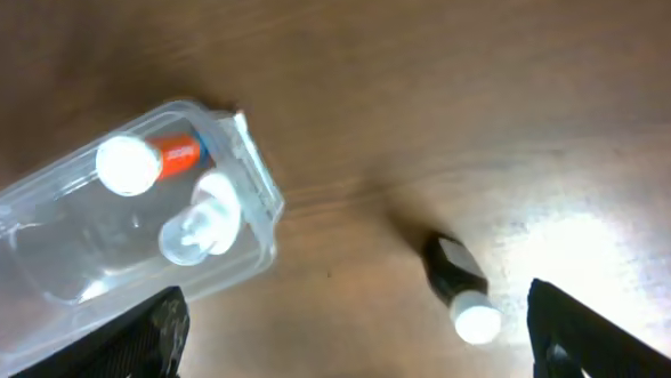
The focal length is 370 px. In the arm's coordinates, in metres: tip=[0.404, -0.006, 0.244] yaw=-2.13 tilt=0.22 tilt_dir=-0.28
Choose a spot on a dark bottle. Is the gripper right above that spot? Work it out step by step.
Dark bottle: at (460, 287)
Where the gripper would land: (361, 150)
Error right in the image ≈ 0.077 m
Error up in the image ≈ -0.090 m
Image right, in the arm's axes = (cos(yaw), sin(yaw)) = (cos(-2.13), sin(-2.13)) = (-0.531, -0.848)
Image up, in the arm's axes = (-sin(yaw), cos(yaw)) = (0.848, -0.531)
Move = error right · image right + error up · image up = 0.077 · (-0.531, -0.848) + (-0.090) · (0.848, -0.531) = (-0.117, -0.018) m
New position = tip + move = (0.404, -0.006) + (-0.117, -0.018) = (0.287, -0.024) m
Distance to move = √((-0.117)² + (-0.018)²) = 0.118 m
Lined up (within 0.02 m)? 0.118 ≥ 0.02, so no
